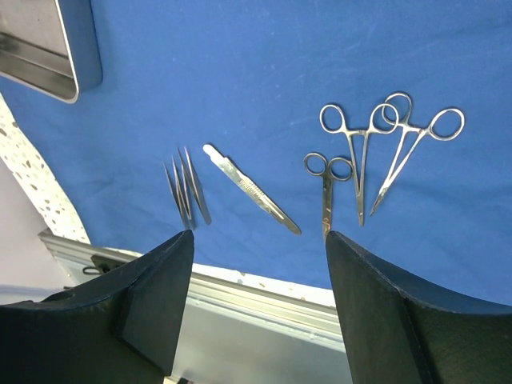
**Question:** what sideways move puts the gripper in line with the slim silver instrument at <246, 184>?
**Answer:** 19 mm left

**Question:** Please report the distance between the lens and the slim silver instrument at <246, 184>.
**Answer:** 386 mm

